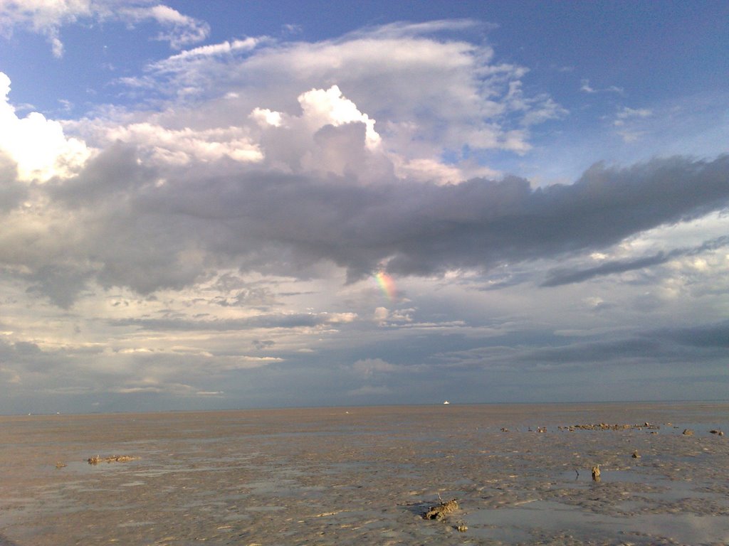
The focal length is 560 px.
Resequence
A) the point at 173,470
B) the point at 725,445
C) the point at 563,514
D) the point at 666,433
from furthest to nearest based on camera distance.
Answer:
the point at 666,433 → the point at 725,445 → the point at 173,470 → the point at 563,514

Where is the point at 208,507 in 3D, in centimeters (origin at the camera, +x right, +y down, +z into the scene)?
(-585, 885, 2122)

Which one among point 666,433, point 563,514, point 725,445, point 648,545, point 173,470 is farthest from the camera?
point 666,433

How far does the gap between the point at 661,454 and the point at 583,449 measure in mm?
4913

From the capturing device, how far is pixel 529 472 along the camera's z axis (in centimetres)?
2775

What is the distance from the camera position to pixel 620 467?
28.7 metres

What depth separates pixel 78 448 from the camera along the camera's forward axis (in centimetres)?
4872

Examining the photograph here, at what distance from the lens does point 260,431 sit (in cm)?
6625

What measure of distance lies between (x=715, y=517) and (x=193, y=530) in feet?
54.0

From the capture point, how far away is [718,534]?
15789mm

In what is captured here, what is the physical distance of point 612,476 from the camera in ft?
85.1

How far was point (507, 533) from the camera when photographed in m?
16.5

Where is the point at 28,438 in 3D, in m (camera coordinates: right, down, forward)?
(-38.81, 19.10, 65.06)

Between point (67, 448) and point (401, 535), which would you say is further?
point (67, 448)

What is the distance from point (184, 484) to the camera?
2683cm

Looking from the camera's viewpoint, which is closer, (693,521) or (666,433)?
(693,521)

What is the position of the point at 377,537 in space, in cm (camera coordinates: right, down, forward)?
(39, 775, 1648)

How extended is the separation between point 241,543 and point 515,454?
75.7 ft

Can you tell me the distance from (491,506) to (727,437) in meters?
32.7

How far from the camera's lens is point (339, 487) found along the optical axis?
992 inches

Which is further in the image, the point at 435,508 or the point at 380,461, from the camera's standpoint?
the point at 380,461

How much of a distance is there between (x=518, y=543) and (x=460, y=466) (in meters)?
15.6

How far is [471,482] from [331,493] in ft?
21.1
